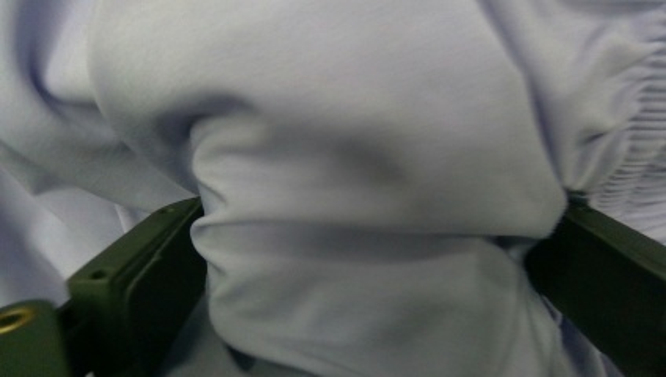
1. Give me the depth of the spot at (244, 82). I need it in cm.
The depth is 6.7 centimeters.
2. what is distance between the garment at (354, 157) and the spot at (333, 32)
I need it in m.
Roughly 0.025 meters in a straight line.
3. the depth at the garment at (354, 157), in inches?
2.7 inches, roughly.
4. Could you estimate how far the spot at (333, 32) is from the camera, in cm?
Somewhere near 6.6 centimeters.
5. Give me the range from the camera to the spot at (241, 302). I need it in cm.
Its depth is about 7.6 centimeters.
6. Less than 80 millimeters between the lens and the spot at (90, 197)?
No.
